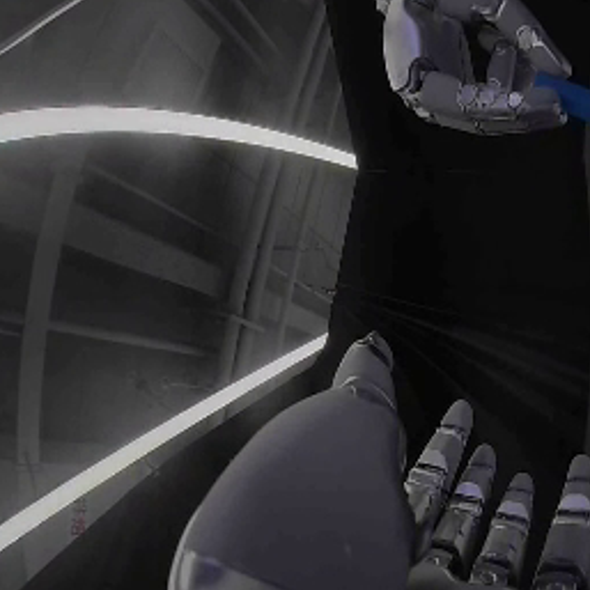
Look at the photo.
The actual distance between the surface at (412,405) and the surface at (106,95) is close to 238 centimetres.
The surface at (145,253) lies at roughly 218 centimetres from the camera.
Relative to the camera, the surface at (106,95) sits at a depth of 185 centimetres.
